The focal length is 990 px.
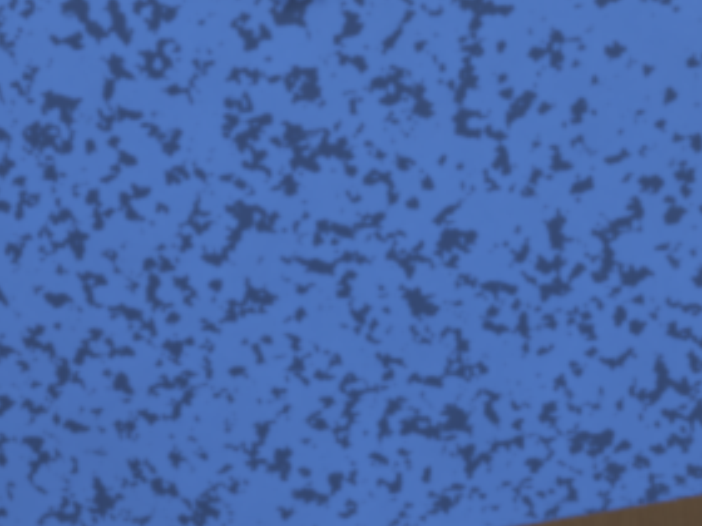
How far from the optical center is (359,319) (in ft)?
0.62

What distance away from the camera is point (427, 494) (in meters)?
0.20

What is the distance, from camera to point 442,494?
0.664 ft

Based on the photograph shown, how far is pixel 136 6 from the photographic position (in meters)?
0.17

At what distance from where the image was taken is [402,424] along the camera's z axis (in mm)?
197

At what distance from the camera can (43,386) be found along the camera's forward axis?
19.7 cm

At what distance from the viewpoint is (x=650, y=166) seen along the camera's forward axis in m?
0.18

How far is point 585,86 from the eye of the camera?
0.17 metres

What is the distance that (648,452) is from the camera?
198mm
